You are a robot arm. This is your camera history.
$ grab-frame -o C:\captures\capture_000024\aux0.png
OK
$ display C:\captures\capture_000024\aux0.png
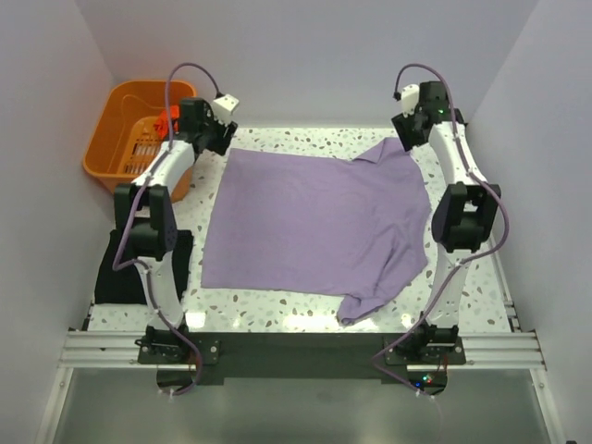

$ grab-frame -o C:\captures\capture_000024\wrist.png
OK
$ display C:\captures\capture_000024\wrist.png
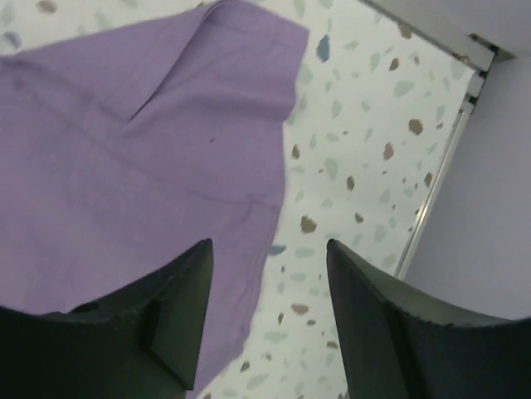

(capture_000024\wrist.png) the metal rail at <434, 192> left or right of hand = Right.
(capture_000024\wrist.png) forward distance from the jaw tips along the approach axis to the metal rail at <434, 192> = 17.0 cm.
